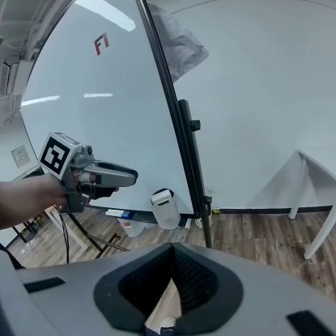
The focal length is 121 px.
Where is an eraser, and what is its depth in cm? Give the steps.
Location: (162, 197)
Opposite edges: (154, 214), (176, 206)
Apparent span = sqrt((176 - 154)**2 + (214 - 206)**2) = 23 px
Actual span ~ 6.7 cm
Distance from the camera = focal length * actual span / apparent span = 121 * 6.7 / 23 = 35.2 cm
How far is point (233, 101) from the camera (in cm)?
80.2
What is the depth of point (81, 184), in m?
0.209
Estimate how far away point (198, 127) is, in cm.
24.5
